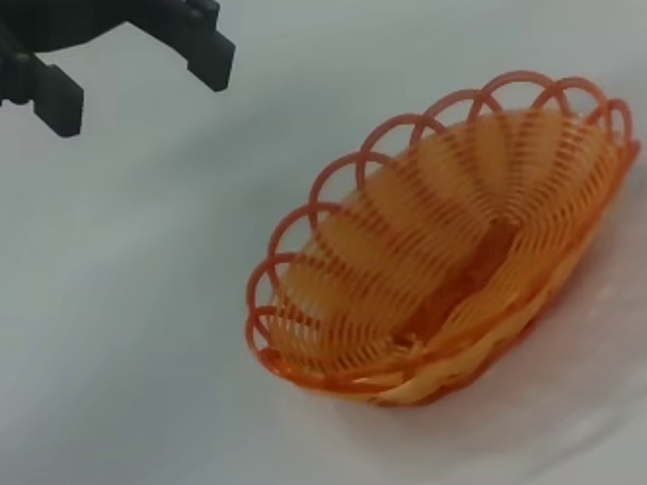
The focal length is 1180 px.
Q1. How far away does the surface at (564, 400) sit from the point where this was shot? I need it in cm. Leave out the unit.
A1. 44.9

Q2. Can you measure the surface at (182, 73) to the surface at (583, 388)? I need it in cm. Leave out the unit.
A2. 37.5

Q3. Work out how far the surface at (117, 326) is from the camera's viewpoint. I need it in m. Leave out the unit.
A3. 0.572

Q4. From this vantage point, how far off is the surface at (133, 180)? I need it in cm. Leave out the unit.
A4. 66.4

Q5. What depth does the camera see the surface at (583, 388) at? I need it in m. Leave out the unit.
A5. 0.450

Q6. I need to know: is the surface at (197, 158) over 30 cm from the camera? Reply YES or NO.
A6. YES

